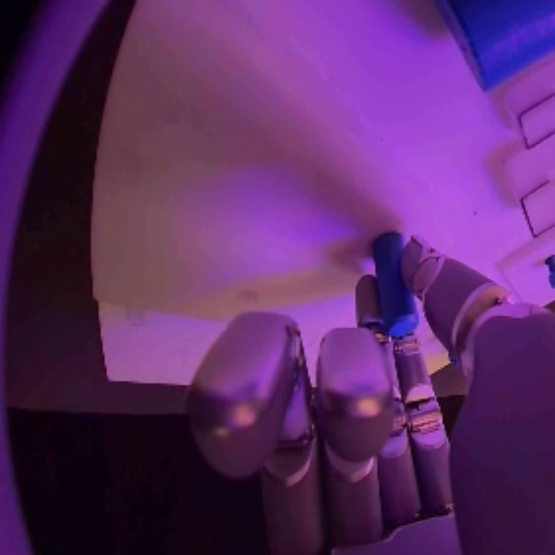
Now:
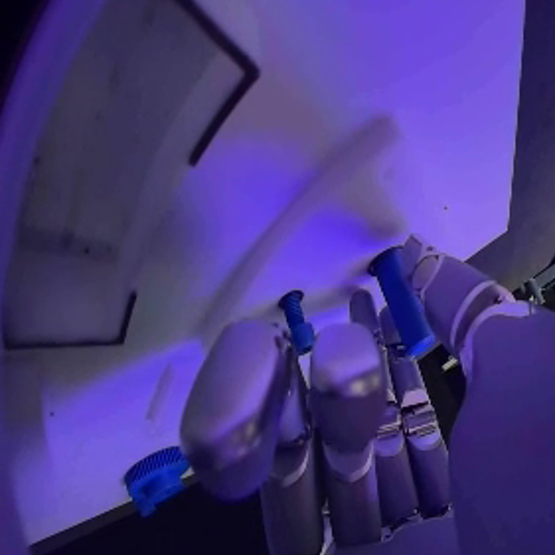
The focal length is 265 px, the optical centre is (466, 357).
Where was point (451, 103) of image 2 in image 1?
out of view
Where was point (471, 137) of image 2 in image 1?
out of view
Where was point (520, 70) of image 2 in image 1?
out of view
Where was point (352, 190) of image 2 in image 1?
out of view
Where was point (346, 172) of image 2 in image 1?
out of view
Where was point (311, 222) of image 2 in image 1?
out of view
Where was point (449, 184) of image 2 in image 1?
out of view
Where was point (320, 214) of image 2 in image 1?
out of view
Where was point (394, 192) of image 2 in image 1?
out of view
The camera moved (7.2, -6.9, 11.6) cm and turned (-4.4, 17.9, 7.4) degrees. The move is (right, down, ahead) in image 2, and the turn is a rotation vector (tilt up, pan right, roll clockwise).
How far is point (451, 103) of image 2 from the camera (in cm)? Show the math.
In image 1: out of view, so can't triangulate
Estimated depth ≈ 7.8 cm
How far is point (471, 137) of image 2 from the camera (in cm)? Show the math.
In image 1: out of view, so can't triangulate
Estimated depth ≈ 9.9 cm
